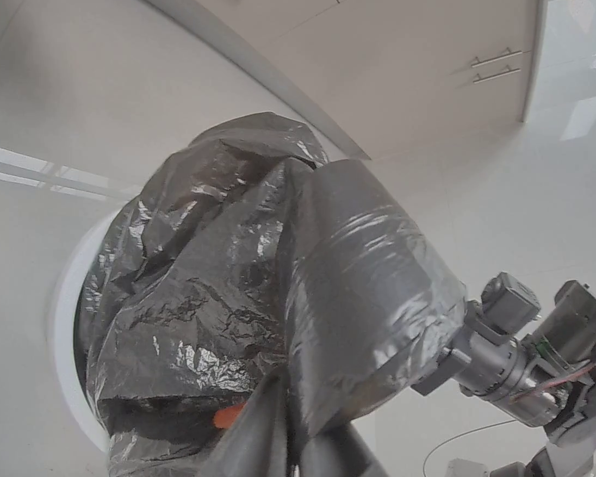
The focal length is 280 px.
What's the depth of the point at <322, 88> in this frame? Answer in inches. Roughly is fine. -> Approx. 31 in.
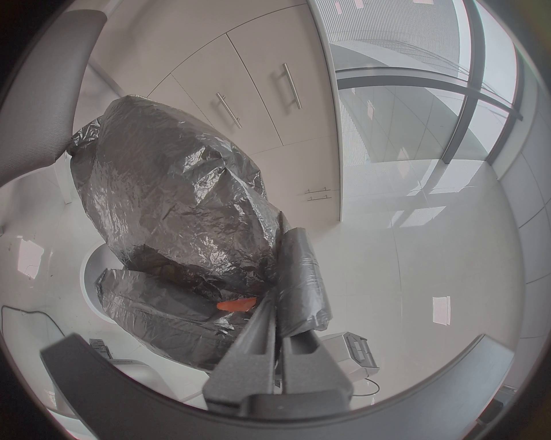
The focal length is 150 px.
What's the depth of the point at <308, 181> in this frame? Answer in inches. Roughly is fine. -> Approx. 30 in.
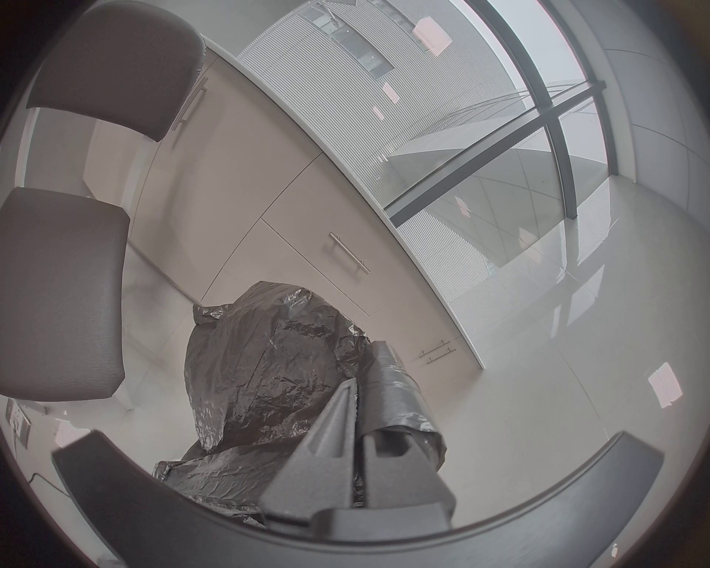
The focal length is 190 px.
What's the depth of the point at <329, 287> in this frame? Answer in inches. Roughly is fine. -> Approx. 23 in.
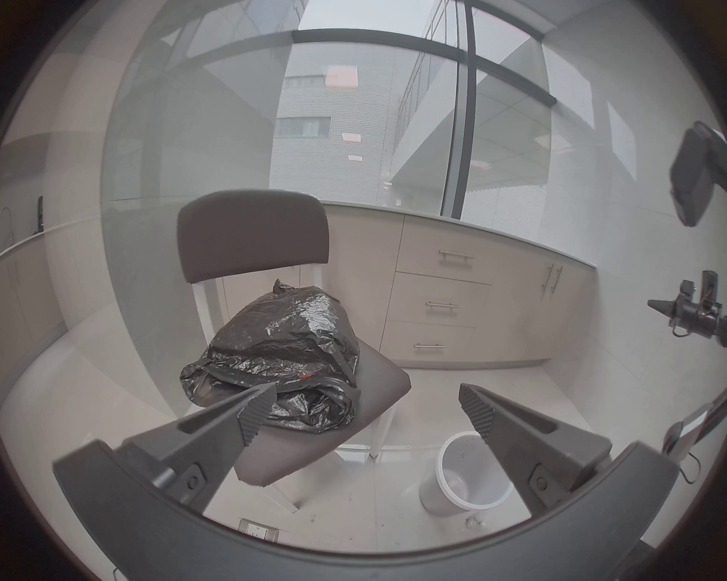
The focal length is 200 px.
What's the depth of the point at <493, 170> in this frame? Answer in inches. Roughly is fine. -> Approx. 41 in.
